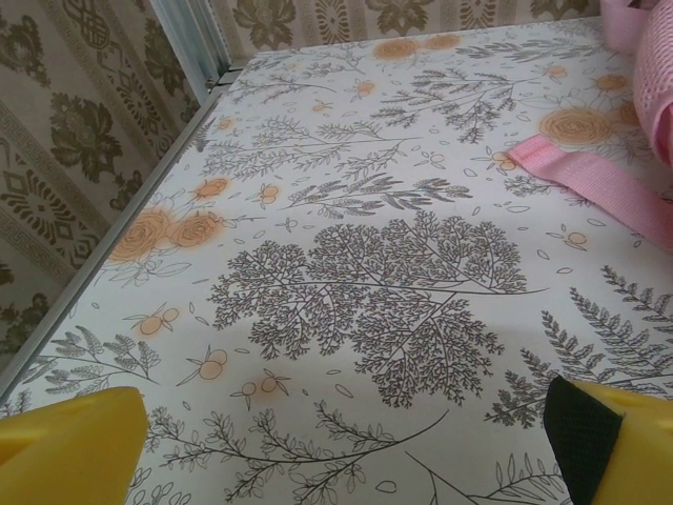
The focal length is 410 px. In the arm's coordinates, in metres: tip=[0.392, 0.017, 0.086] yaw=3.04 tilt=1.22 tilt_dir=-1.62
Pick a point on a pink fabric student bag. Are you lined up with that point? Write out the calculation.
Pink fabric student bag: pixel (655, 23)
Spot straight below the gripper: (381, 485)
Gap right in the image ≈ 0.165 m
Gap up in the image ≈ 0.191 m
Image right, in the arm's axes = (cos(yaw), sin(yaw)) = (cos(3.04), sin(3.04)) = (-0.995, 0.101)
Image up, in the arm's axes = (-sin(yaw), cos(yaw)) = (-0.101, -0.995)
Move = gap right · image right + gap up · image up = 0.165 · (-0.995, 0.101) + 0.191 · (-0.101, -0.995) = (-0.183, -0.173) m
Target = tip + move = (0.392, 0.017) + (-0.183, -0.173) = (0.209, -0.156) m
Length of the move = √((-0.183)² + (-0.173)²) = 0.252 m
Lined up (within 0.02 m)? 0.252 ≥ 0.02, so no
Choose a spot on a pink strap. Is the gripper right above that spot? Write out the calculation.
Pink strap: pixel (585, 173)
Spot straight below the gripper: (381, 485)
Gap right in the image ≈ 0.122 m
Gap up in the image ≈ 0.139 m
Image right, in the arm's axes = (cos(yaw), sin(yaw)) = (cos(3.04), sin(3.04)) = (-0.995, 0.101)
Image up, in the arm's axes = (-sin(yaw), cos(yaw)) = (-0.101, -0.995)
Move = gap right · image right + gap up · image up = 0.122 · (-0.995, 0.101) + 0.139 · (-0.101, -0.995) = (-0.135, -0.126) m
Target = tip + move = (0.392, 0.017) + (-0.135, -0.126) = (0.257, -0.109) m
Length of the move = √((-0.135)² + (-0.126)²) = 0.185 m
Lined up (within 0.02 m)? 0.185 ≥ 0.02, so no
